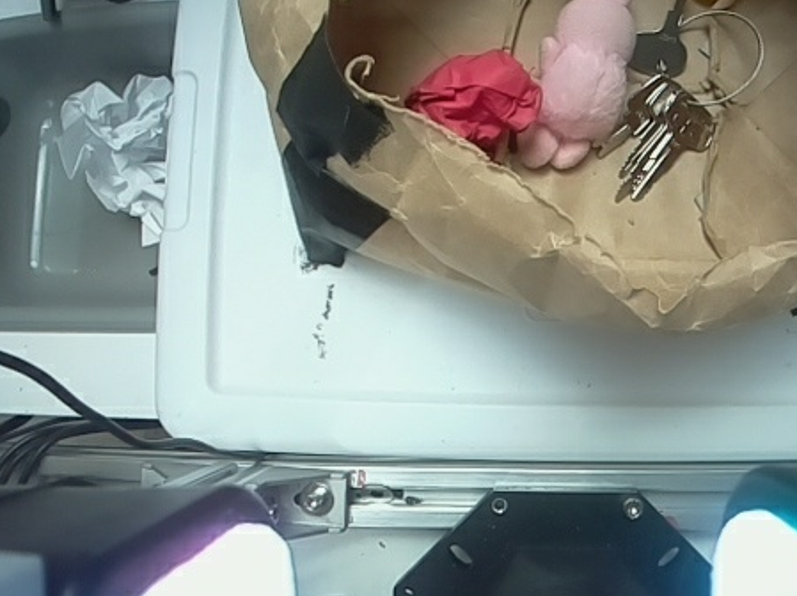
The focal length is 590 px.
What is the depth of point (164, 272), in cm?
29.0
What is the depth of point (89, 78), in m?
0.328
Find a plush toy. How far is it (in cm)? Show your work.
Pixel: (586, 54)
Edge pixels: (542, 43), (626, 61)
Size in pixels = √((626 − 542)² + (61 − 43)²) = 86 px
Real size ≈ 3.9 cm
Distance from the camera = focal length × real size / size in pixels = 590 × 3.9 / 86 = 26.8 cm
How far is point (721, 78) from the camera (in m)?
0.292
